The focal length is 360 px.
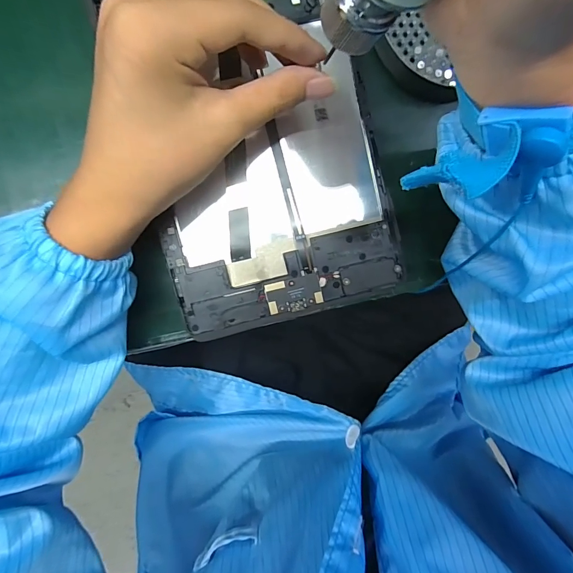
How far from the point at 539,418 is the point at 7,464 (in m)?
0.321

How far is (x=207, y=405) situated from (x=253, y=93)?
33.0 centimetres

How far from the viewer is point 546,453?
21.1 centimetres

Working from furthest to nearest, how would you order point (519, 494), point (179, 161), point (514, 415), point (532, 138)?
point (519, 494) → point (514, 415) → point (179, 161) → point (532, 138)

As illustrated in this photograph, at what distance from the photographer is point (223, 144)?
0.170 metres

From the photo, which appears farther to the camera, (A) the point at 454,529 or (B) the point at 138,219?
(A) the point at 454,529

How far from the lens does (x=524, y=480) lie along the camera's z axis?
25.3cm

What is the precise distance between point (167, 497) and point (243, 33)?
42.4 centimetres

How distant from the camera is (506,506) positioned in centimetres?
25.7

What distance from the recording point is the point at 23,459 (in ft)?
0.760

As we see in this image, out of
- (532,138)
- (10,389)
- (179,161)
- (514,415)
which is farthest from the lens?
(514,415)

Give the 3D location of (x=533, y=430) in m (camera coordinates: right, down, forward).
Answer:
(0.149, 0.086, 0.218)

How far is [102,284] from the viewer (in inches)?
7.74

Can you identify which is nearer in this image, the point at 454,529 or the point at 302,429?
the point at 454,529

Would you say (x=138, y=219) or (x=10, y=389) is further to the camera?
(x=10, y=389)

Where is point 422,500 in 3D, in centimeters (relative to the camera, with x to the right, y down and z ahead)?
(8.7, 13.6, 23.5)

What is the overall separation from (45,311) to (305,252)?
14.6cm

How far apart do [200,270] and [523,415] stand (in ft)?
0.731

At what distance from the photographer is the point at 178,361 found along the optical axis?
41.5 cm

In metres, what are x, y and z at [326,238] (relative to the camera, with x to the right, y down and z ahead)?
(0.026, -0.032, 0.235)

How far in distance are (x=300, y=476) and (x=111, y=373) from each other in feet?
0.520

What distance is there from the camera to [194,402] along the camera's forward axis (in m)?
0.427

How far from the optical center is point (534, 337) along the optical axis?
22.8 cm
